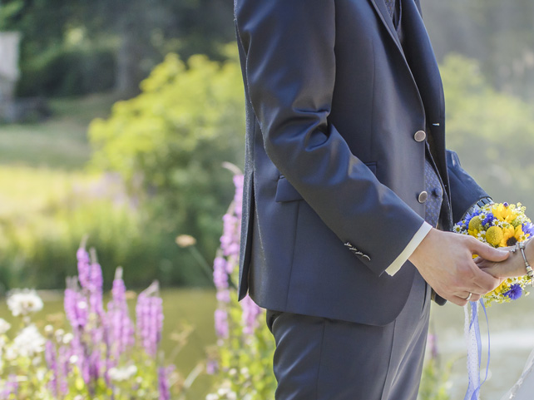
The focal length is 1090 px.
In camera coordinates, the white shirt cuff has a depth of 4.9 feet.
The depth of the bridal bouquet is 5.2 feet.
Seen from the camera, the blue ribbon streamer @ <472, 394> lies at a depth of 5.4 feet.
